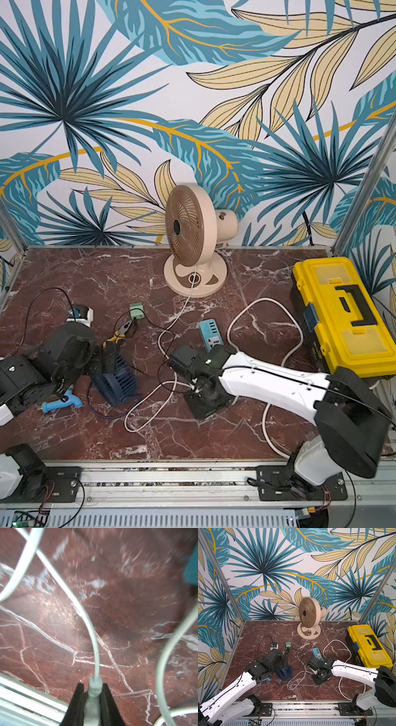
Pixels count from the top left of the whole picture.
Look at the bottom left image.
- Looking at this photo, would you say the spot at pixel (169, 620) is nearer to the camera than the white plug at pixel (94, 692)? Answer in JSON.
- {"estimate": false}
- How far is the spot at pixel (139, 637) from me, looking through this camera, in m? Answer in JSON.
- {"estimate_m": 0.134}
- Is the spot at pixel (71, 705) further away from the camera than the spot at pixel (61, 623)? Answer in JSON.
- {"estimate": false}
